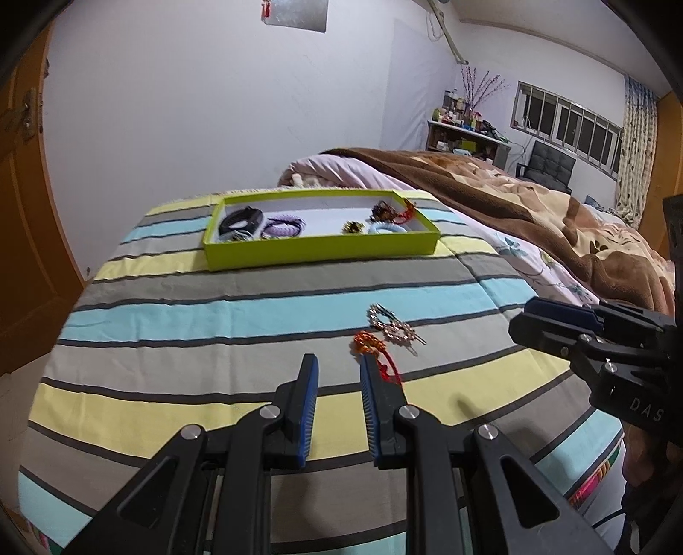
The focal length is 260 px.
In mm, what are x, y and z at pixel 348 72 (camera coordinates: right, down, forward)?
(68, -1371, 1203)

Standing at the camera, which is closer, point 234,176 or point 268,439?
point 268,439

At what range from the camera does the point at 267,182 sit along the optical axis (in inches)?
52.87

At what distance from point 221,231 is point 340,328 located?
8.33 inches

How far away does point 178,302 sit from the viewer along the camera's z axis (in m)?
0.222

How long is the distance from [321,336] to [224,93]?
4.244 feet

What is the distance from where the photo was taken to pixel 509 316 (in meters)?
0.243

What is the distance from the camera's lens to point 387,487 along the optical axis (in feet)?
0.398

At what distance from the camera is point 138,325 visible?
194 millimetres

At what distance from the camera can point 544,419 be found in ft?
0.488

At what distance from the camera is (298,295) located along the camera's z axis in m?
0.246

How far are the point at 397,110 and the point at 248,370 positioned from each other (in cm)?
217.6

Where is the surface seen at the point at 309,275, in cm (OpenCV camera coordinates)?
(-2.9, -1.9, 27.1)

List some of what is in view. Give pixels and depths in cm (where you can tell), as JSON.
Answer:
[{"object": "rhinestone hair clip", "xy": [391, 326], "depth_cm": 22.3}, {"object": "lime-green tray", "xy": [320, 248], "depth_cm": 27.8}, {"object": "red knotted cord charm", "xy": [375, 351]}, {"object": "striped cover", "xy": [255, 307], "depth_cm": 22.8}]

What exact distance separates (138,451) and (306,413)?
0.143 m

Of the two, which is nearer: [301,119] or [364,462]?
[364,462]

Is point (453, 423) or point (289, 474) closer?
point (289, 474)

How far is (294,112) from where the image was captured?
118.3 cm
